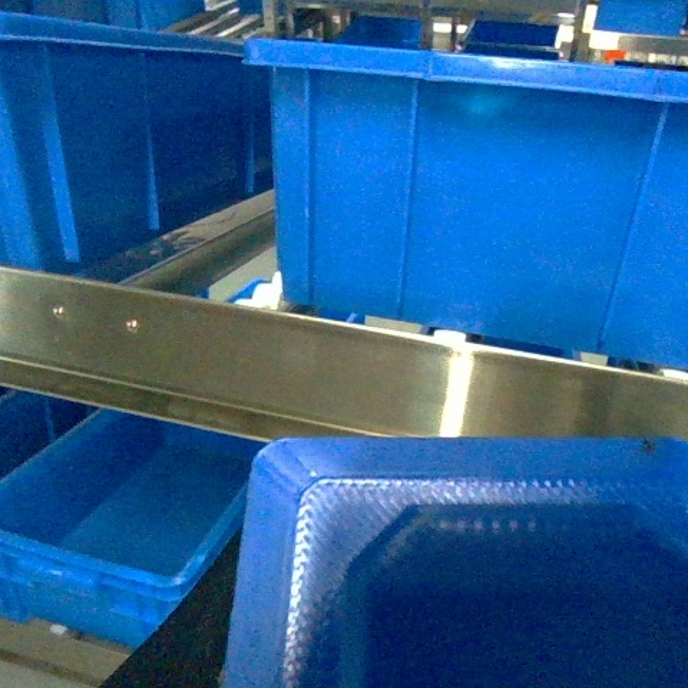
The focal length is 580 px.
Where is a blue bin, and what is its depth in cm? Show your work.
Pixel: (598, 208)
Opposite edges: (521, 341), (546, 64)
Span in the image = √((546 - 521)² + (341 - 64)²) = 278 px
Physical span ≈ 16.6 cm
Distance from the camera = focal length × physical span / span in the image = 580 × 16.6 / 278 = 34.6 cm
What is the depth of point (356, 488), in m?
0.078
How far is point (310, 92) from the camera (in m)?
0.340
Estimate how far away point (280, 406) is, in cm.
37.0
